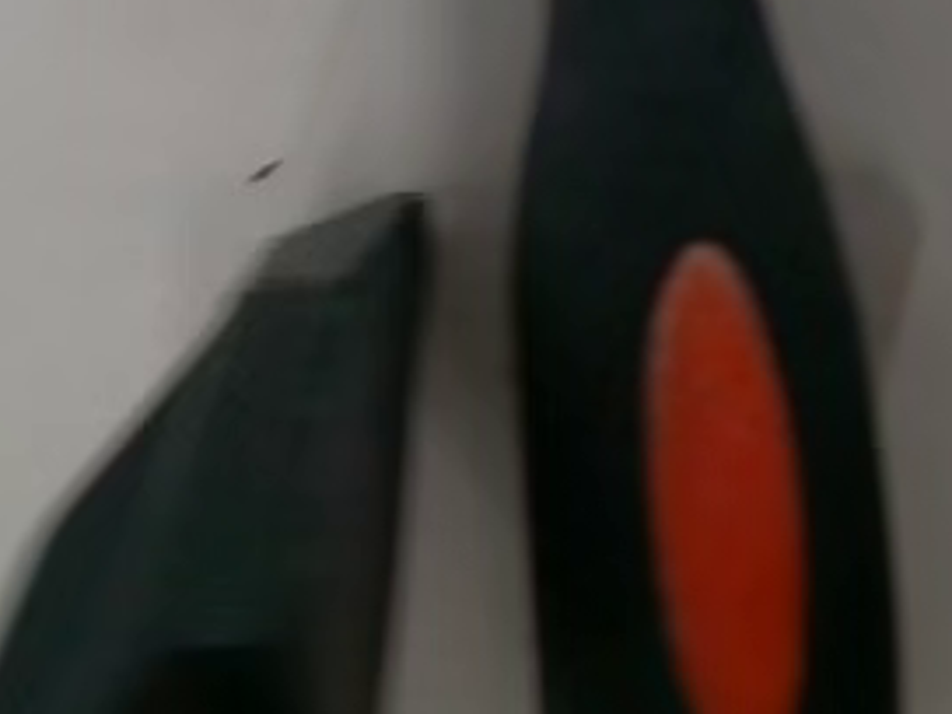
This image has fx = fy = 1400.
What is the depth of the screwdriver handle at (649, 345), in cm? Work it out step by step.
Actual size: about 2.2 cm
Opposite edges: (521, 354), (859, 331)
Size in the image = sqrt((859 - 521)^2 + (354 - 331)^2) = 339 px
Distance = focal length * actual size / size in the image = 1400 * 2.2 / 339 = 9.1 cm
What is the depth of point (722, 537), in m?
0.085
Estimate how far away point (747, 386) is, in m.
0.086
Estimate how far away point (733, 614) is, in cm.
8.5
